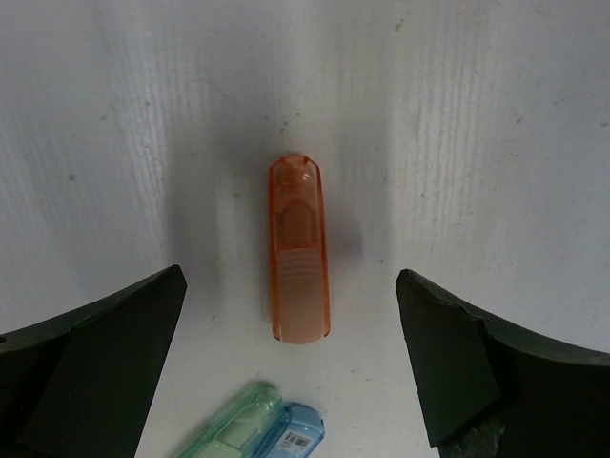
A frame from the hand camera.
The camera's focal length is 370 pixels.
Give me the depth of point (1, 303). Use a full sentence. In this image, the depth of point (1, 303) is roughly 16.5 cm.
Tell me the distance between the camera and point (349, 90). Tell me briefly. The z-distance from the camera to point (349, 90) is 14.2 cm.
Quick one: depth of point (592, 324)? Tell me briefly. The distance between the lens and point (592, 324) is 19.8 cm.
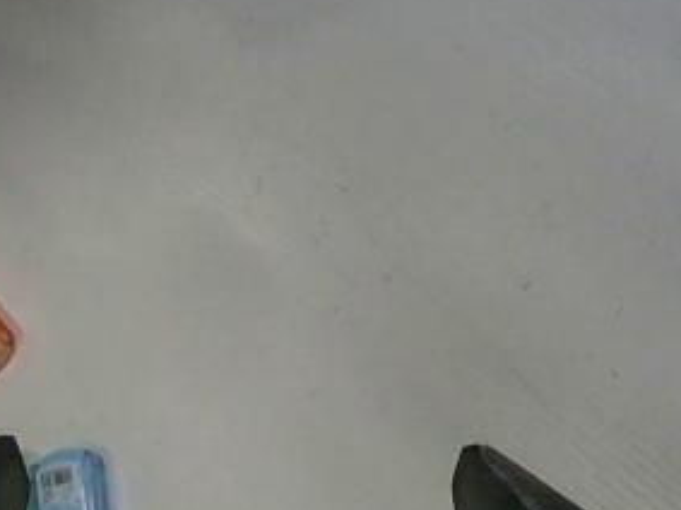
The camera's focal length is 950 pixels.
Give me the depth of point (350, 508). Use a full sentence. In this image, the depth of point (350, 508) is roughly 30.4 cm.
Tell me the distance between the camera and point (354, 241). Tell me briefly. The z-distance from the camera to point (354, 241) is 34.2 cm.
Quick one: depth of point (398, 80)? Tell me briefly. The distance between the lens and point (398, 80) is 36.3 cm.
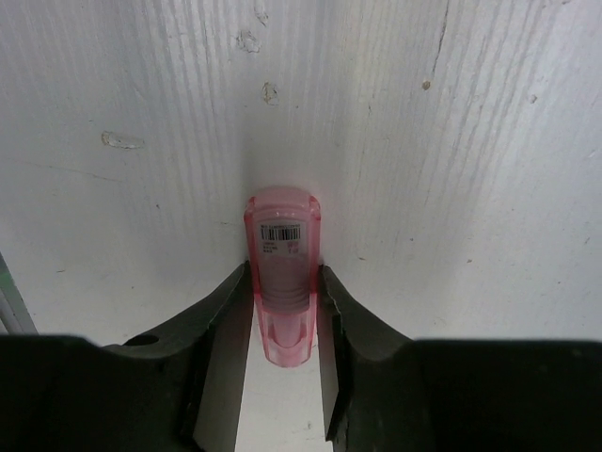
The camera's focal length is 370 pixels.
Give me the depth of point (133, 234). Use a full sentence. In this image, the depth of point (133, 234) is roughly 13.9 cm.
Tell me the distance between the camera and point (262, 84). Tell me briefly. The z-distance from the camera to point (262, 84) is 11.0 cm.
Quick one: depth of point (154, 50)? Tell me briefly. The distance between the lens and point (154, 50) is 10.5 cm.
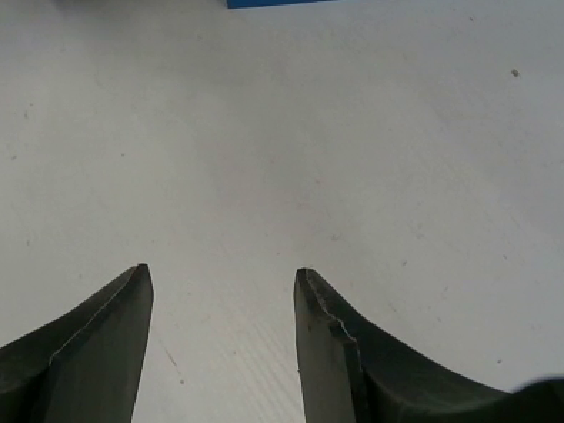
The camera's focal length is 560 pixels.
Give me the depth of point (536, 237). Use a full sentence. In this image, the depth of point (536, 237) is roughly 38.4 cm.
Tell me the distance between the camera and point (152, 366). Tell me briefly. The z-distance from the camera to point (152, 366) is 32.3 cm.
Quick one: depth of point (429, 197)? Tell me briefly. The distance between the lens and point (429, 197) is 38.6 cm.
